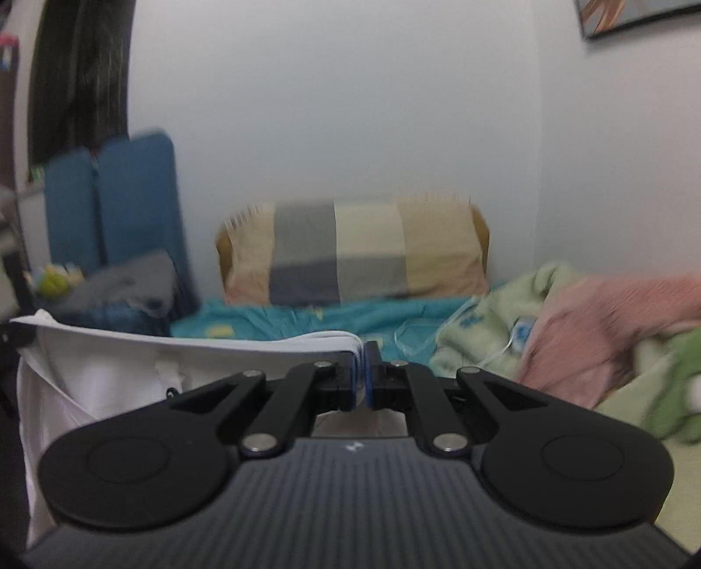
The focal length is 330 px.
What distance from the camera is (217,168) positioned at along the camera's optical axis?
104.4 centimetres

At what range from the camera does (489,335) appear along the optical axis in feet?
1.750

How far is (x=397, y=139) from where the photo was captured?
3.302 feet

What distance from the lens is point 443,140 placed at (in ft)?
3.299

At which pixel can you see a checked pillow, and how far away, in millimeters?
[355, 254], 834 millimeters

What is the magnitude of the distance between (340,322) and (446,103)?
797 mm

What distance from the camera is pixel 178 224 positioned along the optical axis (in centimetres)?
110.3

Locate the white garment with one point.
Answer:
[132, 372]

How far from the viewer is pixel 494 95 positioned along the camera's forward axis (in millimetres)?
947

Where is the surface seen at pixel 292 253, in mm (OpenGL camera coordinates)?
(-169, 49, -843)

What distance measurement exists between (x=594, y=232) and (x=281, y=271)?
2.981 ft

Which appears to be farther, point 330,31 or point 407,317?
point 330,31

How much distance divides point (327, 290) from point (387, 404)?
2.294ft

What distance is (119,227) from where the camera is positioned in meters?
1.034

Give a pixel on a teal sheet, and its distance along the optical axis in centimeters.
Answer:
(285, 324), 70.4 centimeters

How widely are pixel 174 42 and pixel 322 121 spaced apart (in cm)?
70.7

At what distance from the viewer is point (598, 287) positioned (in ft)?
1.208

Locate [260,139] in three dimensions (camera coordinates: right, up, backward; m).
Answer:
(-0.329, 0.447, -1.009)

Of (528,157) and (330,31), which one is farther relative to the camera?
(528,157)

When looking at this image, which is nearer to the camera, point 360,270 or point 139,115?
point 360,270
